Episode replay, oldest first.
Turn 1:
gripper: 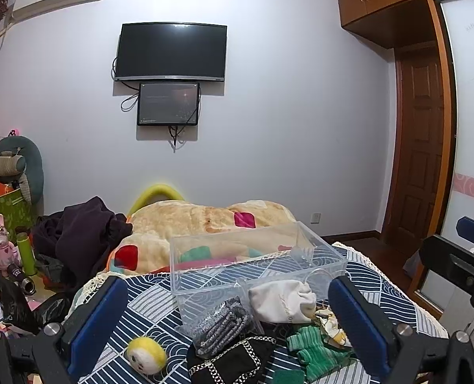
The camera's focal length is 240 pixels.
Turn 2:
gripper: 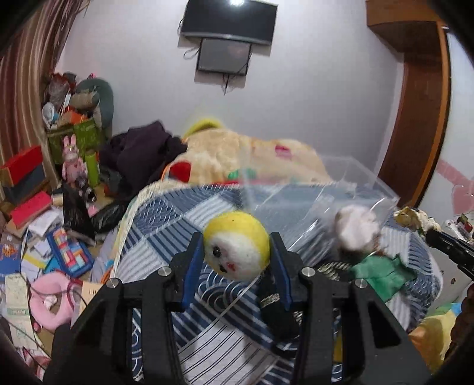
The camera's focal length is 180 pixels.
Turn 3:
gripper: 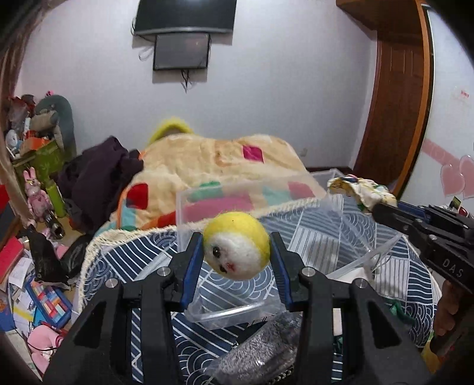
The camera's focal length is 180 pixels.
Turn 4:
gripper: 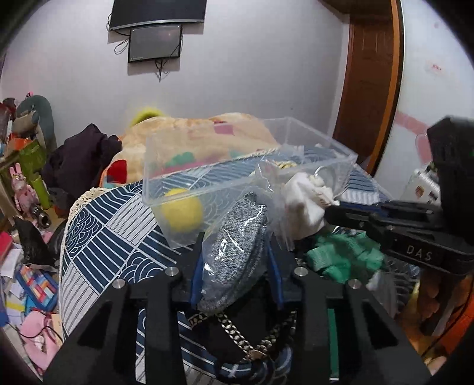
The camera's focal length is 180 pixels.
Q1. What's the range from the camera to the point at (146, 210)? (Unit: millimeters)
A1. Depth: 227 millimetres.

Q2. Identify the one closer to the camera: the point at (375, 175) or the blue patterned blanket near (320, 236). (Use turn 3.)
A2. It looks like the blue patterned blanket near (320, 236) is nearer.

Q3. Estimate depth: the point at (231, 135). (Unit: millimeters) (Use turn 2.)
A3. I'd say 812 millimetres.

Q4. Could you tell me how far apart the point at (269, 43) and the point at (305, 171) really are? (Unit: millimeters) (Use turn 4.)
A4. ~1729 millimetres

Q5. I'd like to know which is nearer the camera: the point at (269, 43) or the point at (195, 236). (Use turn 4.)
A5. It looks like the point at (195, 236) is nearer.

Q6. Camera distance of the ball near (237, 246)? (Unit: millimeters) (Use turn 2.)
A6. 100 millimetres or so.

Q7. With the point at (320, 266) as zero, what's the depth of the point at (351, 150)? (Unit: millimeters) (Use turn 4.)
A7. The point at (351, 150) is 1738 millimetres farther back.

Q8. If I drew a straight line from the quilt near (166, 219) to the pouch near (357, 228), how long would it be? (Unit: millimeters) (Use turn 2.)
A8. Just about 266 millimetres.

